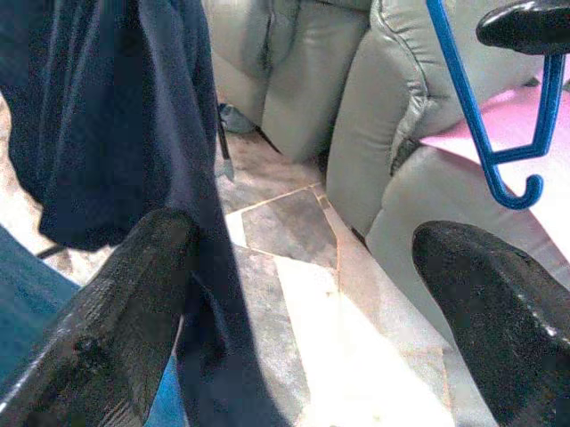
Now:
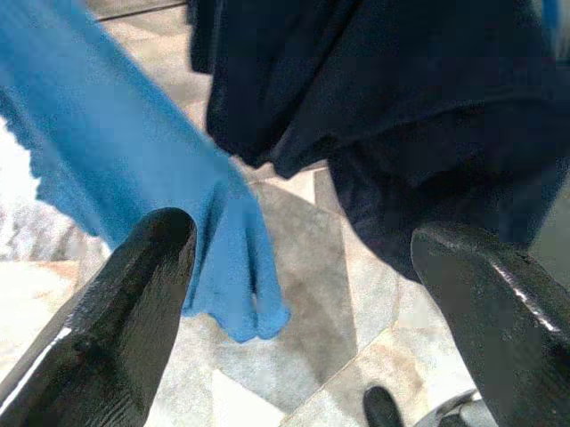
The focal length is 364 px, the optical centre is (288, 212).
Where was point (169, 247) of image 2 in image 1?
on the gripper
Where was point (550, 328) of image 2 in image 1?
on the gripper
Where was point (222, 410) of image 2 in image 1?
out of view
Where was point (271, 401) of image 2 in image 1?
out of view
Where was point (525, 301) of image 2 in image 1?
on the gripper
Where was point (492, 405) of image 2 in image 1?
on the gripper
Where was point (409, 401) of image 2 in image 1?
out of view
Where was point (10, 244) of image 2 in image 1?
out of view
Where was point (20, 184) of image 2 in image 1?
out of view
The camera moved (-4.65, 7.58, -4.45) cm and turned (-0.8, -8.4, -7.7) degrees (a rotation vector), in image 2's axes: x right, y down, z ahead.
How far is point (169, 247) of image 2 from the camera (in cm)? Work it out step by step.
Same point in image 1: it moves with the camera, so can't triangulate
Depth by eye: about 8.1 cm
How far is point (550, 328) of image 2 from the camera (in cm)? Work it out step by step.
Same point in image 1: it moves with the camera, so can't triangulate
Depth by eye: about 5.9 cm
